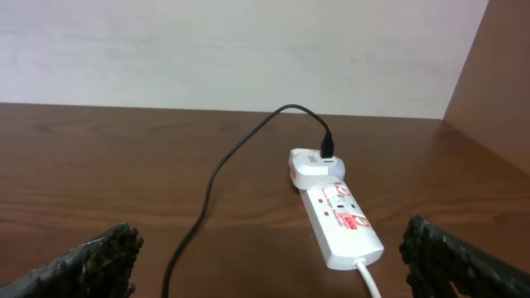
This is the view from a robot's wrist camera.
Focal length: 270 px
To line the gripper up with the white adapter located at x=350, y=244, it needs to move 9.2 cm right.
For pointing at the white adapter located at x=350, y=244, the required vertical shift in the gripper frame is down.
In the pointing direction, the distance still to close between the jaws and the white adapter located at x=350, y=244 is 14.3 cm.
